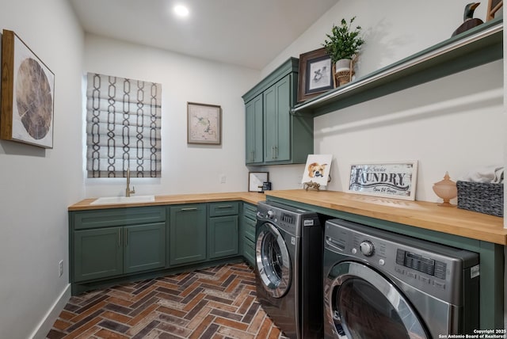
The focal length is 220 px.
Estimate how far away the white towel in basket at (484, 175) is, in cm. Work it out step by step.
Endpoints: (460, 179), (503, 179)
True span ≈ 22.3 cm
Span in pixels = 503 - 460 = 43 px
Depth = focal length · true span / span in pixels = 220 · 22.3 / 43 = 114.1 cm
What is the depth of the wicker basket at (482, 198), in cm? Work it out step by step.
Endpoints: (457, 198), (503, 198)
True span ≈ 23.1 cm
Span in pixels = 503 - 457 = 46 px
Depth = focal length · true span / span in pixels = 220 · 23.1 / 46 = 110.5 cm
